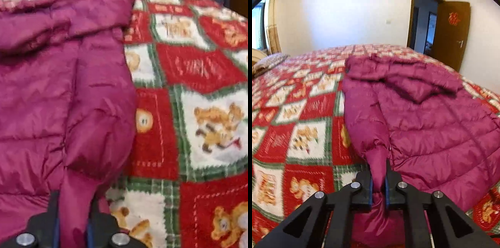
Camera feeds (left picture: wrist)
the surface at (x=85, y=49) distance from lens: 252 mm
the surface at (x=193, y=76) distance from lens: 229 mm
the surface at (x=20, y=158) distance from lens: 134 mm
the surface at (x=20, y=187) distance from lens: 125 mm
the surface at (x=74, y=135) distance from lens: 138 mm
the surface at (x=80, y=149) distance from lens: 124 mm
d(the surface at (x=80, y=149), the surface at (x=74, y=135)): 17 mm
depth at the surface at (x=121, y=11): 319 mm
